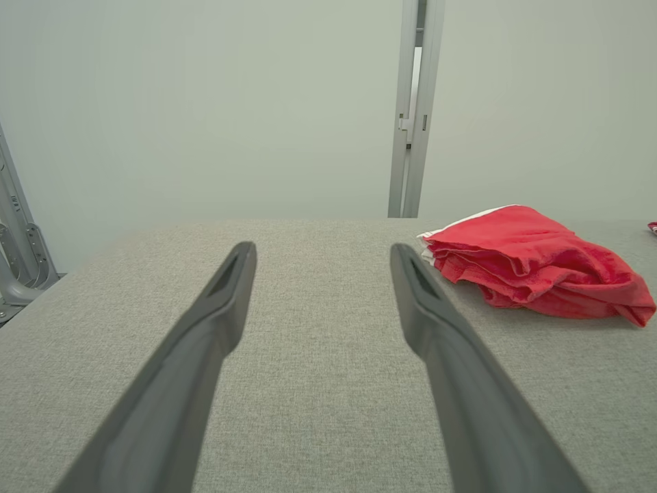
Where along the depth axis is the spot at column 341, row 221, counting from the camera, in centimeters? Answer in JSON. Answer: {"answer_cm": 52.9}
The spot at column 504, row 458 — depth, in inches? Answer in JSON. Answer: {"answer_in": 2.2}
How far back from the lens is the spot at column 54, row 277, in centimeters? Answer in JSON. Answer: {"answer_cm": 95.8}
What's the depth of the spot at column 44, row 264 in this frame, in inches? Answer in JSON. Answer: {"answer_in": 37.1}
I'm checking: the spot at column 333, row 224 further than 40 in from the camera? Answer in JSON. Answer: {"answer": false}
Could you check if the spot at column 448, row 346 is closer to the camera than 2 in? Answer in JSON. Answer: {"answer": false}
